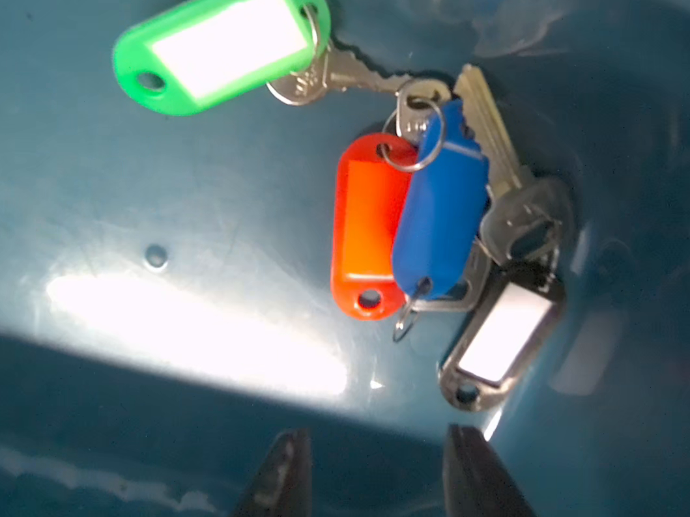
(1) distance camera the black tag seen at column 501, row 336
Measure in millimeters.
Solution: About 123 mm.
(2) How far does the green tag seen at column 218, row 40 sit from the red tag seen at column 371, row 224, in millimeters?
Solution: About 52 mm.
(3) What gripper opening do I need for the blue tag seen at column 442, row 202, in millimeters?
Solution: About 21 mm.
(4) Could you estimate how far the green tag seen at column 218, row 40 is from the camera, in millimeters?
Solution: About 94 mm.
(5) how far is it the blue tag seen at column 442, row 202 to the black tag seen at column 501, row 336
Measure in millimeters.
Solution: About 42 mm.
